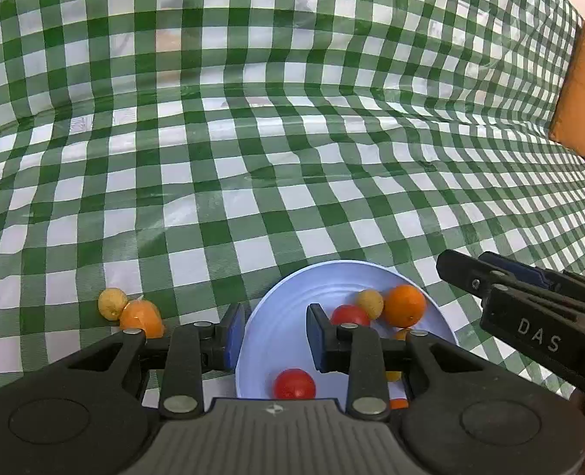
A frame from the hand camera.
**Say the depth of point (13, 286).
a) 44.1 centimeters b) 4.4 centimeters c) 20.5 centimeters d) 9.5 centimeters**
c

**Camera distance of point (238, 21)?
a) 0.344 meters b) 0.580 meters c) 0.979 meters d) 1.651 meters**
a

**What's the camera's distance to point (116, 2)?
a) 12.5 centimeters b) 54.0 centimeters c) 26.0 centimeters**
c

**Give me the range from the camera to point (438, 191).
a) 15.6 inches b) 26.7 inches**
a

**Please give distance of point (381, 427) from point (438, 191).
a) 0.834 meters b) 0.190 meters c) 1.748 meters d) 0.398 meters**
d

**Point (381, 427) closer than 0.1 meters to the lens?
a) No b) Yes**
b

